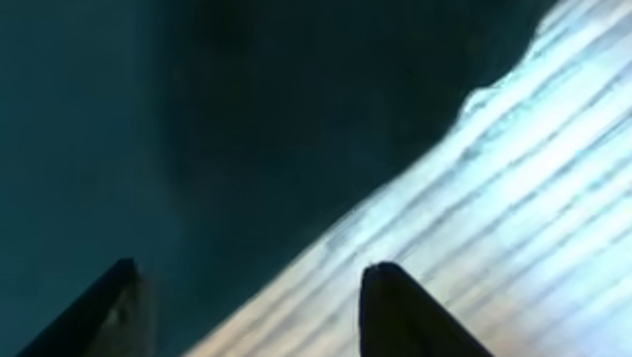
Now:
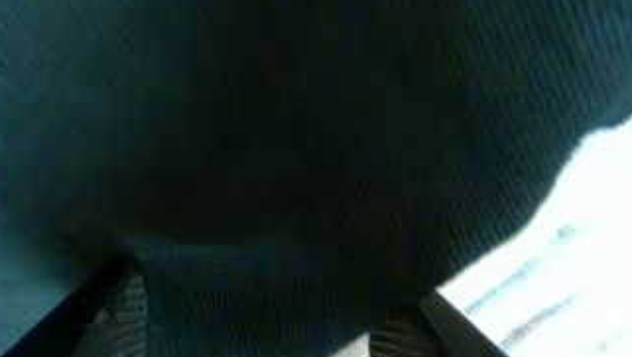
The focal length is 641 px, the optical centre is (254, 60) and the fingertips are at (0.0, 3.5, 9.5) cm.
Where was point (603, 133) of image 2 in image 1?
[480, 90]
